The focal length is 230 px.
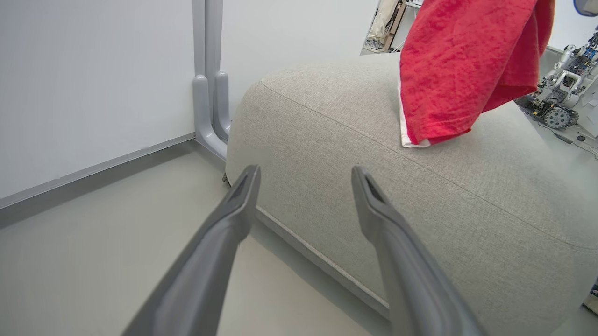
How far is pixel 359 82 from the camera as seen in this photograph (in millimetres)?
375

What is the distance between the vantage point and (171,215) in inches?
19.49

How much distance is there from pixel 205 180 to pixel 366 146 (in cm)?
45.8

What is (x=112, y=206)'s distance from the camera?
1.560 ft

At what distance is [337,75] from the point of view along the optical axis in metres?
0.385

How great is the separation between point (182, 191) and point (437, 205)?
53.3 centimetres

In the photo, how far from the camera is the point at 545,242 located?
222 millimetres

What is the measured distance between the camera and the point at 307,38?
81.7 cm

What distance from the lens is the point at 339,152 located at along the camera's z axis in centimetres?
30.0

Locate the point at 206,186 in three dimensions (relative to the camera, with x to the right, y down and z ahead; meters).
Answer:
(-0.238, 0.068, 0.583)

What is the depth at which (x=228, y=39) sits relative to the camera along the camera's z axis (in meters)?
0.572

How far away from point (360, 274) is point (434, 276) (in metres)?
0.319

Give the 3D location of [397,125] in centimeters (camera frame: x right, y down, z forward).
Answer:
(13.0, -4.6, 30.1)

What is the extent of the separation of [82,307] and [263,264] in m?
0.295

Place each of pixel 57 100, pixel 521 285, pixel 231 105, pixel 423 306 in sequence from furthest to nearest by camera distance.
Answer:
pixel 231 105 > pixel 57 100 > pixel 521 285 > pixel 423 306

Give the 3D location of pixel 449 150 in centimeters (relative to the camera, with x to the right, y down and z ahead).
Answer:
(18.4, -1.3, 27.7)

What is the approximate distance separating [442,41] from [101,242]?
637 millimetres

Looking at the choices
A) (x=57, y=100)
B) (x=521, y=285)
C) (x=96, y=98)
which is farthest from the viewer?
(x=96, y=98)

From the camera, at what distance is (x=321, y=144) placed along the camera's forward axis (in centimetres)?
31.1

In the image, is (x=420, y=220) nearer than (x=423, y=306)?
No

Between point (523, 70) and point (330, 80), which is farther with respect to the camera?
point (330, 80)

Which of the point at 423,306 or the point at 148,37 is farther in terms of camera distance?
the point at 148,37

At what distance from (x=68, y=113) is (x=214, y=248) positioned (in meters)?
0.496
